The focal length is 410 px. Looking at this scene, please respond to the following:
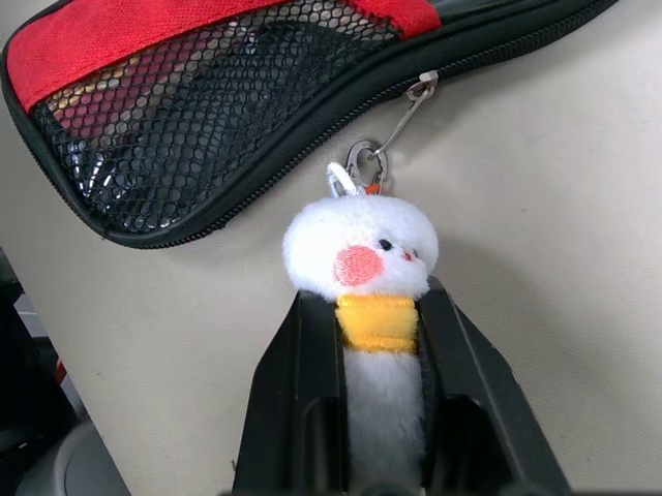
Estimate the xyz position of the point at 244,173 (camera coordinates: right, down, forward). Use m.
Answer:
(-0.022, -0.021, 0.112)

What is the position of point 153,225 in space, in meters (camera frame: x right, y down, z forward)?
(-0.047, -0.007, 0.112)

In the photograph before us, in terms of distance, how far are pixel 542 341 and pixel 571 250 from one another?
0.092ft

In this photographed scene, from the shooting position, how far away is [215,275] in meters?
0.131

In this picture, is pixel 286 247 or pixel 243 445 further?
pixel 286 247

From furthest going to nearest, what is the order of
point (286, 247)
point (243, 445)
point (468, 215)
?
point (468, 215) > point (286, 247) > point (243, 445)

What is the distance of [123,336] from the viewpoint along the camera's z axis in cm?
13.2

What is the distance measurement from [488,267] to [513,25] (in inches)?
2.73

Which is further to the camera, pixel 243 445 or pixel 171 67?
pixel 171 67

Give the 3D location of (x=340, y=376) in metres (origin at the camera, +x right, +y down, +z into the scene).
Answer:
(0.002, 0.019, 0.061)

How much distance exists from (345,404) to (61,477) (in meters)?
0.218

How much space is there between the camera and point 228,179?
111 millimetres

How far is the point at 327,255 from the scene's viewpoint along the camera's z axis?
77 mm

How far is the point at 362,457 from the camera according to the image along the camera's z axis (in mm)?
63

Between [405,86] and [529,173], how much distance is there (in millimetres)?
46

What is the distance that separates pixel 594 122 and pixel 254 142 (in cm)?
10.4

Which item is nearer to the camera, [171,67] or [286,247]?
[286,247]

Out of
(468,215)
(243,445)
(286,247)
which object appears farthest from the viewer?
(468,215)

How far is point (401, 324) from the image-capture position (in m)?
0.071

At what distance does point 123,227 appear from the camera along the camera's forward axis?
0.374ft

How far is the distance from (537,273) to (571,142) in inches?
1.74

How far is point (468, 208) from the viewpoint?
12.2 centimetres

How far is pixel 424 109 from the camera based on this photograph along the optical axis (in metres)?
0.129
